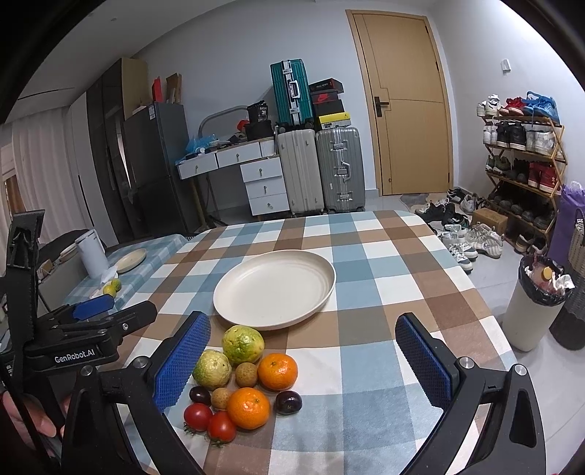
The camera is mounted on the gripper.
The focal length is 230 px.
Question: Does point (319, 178) appear closer to the camera than the table at pixel (384, 263) in this picture? Answer in JSON.
Answer: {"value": false}

Question: Does the plate at pixel (274, 287) fall at a range of less than 7 in from the camera? Answer in JSON.
Answer: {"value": false}

Question: How far does point (369, 203) lie from the point of view of this shot? (Unit: inches) Answer in JSON.
Answer: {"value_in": 84.1}

Question: Compared with point (374, 153), is the tomatoes at pixel (214, 422) closer to the camera? Answer in JSON.
Answer: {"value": true}

Question: What's the depth of point (448, 288) in this frame? (Unit: inches) Answer in JSON.
Answer: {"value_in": 11.7}

Question: Find how much deeper point (277, 169) is than point (431, 205) in this image. (Unit: inches) Answer in JSON.
Answer: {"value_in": 10.9}

Question: Estimate depth: point (219, 360). (Unit: inches) Answer in JSON.
Answer: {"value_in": 8.2}

